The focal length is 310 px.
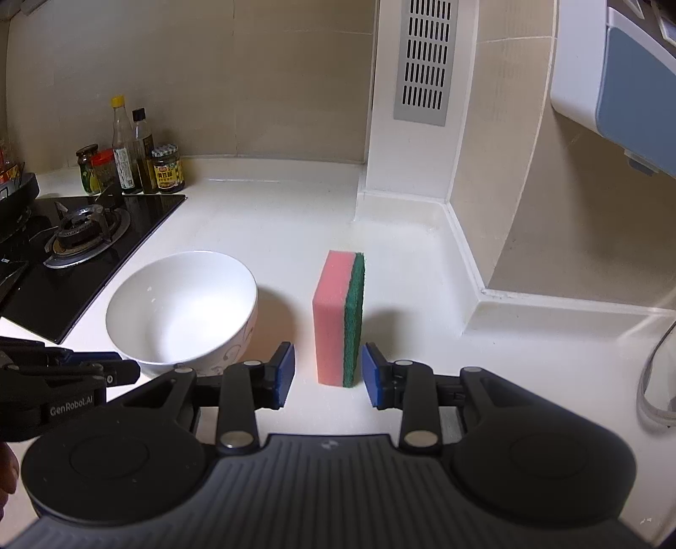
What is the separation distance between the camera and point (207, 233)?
495 millimetres

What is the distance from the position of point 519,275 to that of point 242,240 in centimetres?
39.5

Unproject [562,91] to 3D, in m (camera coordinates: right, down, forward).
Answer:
(0.181, -0.152, 0.172)

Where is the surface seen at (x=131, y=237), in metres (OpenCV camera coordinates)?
(-0.368, -0.076, 0.474)

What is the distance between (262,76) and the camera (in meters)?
0.530

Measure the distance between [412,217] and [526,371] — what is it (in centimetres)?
31.4

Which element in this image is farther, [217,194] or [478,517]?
[217,194]

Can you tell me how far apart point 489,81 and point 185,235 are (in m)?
0.511

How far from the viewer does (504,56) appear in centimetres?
25.2

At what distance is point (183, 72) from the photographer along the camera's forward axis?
0.525m

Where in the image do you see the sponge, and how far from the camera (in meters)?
(340, 317), 0.215 meters

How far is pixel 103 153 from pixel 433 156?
0.766 m

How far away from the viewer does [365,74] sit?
505 mm

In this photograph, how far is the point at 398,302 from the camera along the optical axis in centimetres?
40.1

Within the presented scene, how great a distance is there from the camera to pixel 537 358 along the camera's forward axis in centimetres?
32.3

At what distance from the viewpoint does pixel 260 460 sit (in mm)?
52

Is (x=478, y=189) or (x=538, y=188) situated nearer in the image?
(x=538, y=188)

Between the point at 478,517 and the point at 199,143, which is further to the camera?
the point at 199,143
